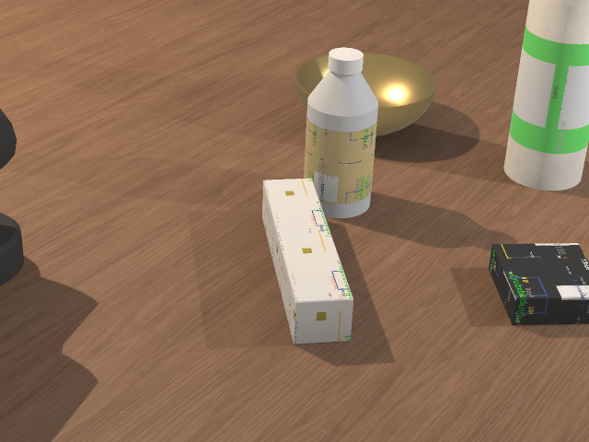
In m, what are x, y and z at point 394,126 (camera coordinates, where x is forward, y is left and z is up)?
(1.116, -0.101, 0.095)

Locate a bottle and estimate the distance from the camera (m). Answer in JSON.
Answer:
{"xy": [341, 136], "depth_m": 0.962}

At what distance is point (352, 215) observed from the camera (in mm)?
1006

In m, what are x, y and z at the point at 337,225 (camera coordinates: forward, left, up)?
(0.994, -0.039, -0.004)

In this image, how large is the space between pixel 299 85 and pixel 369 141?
0.594 ft

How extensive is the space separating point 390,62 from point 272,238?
14.19 inches

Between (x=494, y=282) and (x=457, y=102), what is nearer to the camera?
(x=494, y=282)

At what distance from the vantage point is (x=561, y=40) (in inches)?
38.93

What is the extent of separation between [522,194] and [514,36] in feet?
1.392

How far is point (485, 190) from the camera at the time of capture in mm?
1061

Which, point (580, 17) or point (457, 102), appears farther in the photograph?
point (457, 102)

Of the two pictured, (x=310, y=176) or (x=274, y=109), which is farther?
(x=274, y=109)

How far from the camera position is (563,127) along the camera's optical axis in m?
1.030

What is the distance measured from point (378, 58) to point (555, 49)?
0.866ft

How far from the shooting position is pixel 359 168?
983 millimetres

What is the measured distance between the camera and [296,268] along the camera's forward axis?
33.76 inches

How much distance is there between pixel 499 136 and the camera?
45.77 inches

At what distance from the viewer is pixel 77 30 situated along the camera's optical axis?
1376 mm
